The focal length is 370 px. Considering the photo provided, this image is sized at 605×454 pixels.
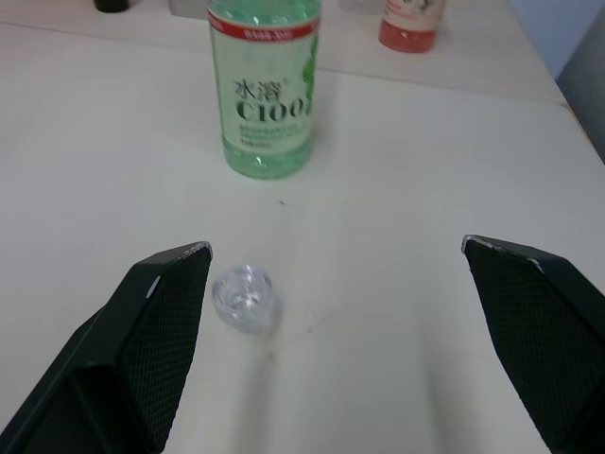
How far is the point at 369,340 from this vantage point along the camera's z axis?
0.18m

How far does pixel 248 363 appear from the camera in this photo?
0.17 meters

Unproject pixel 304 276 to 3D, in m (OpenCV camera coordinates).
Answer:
(0.001, 0.029, 0.203)

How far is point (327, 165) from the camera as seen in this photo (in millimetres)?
267

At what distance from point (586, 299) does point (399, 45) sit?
1.284 ft

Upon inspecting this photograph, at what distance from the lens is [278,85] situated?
208mm

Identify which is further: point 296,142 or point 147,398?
point 296,142

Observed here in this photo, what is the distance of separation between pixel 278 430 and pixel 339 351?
4.4cm

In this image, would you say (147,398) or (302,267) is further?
(302,267)

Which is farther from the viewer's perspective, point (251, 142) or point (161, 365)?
point (251, 142)

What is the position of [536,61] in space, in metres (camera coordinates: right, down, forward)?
(0.261, -0.179, 0.411)

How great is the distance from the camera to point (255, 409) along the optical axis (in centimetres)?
15.8

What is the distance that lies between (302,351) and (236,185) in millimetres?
120

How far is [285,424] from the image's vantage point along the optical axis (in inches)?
6.12

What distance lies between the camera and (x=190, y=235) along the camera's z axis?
217mm

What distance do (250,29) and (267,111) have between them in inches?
1.80

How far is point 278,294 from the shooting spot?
0.19 meters

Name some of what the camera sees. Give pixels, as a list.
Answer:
- small clear stopper (243, 295)
